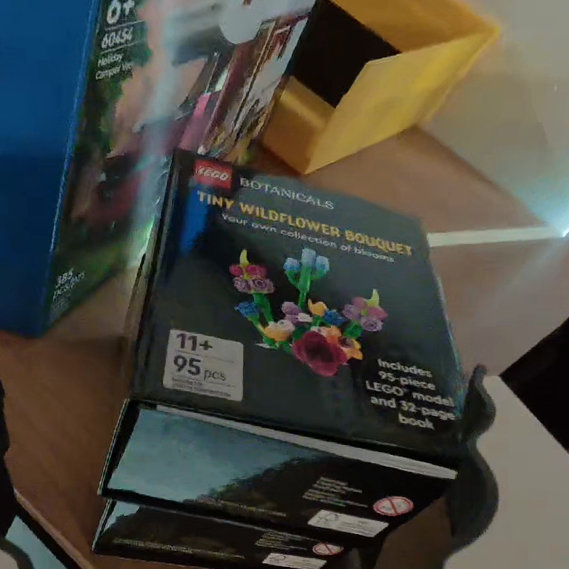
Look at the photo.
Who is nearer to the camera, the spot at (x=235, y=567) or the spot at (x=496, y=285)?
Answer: the spot at (x=235, y=567)
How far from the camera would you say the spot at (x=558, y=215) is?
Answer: roughly 0.687 m
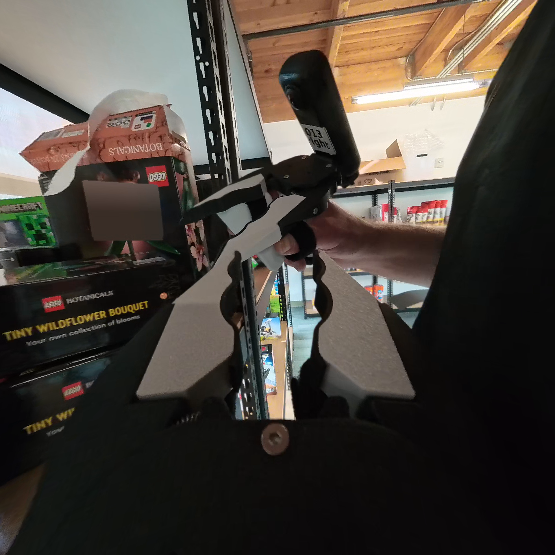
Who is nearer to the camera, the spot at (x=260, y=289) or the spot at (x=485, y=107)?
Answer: the spot at (x=485, y=107)
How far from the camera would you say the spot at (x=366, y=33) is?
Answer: roughly 2.723 m
